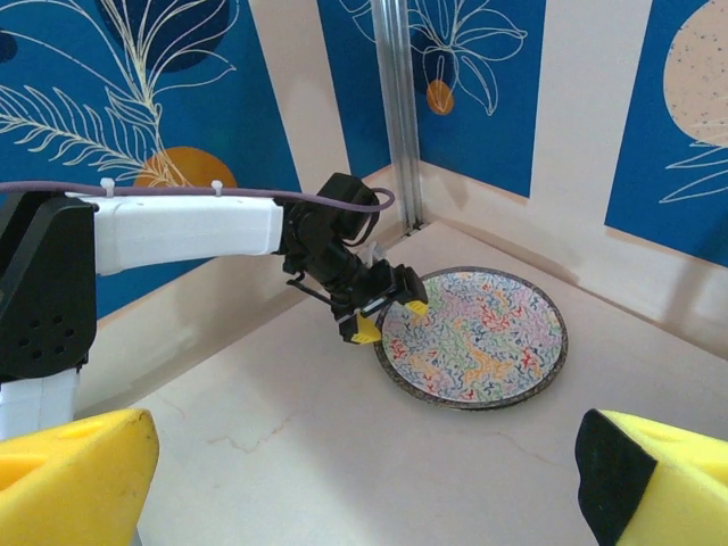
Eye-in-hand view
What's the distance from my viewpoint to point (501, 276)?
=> about 71.9 centimetres
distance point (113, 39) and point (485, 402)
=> about 62.9 centimetres
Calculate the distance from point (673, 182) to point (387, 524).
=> about 52.4 centimetres
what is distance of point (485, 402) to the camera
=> about 55.7 centimetres
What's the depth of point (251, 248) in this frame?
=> about 43.3 centimetres
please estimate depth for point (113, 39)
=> about 52.5 centimetres
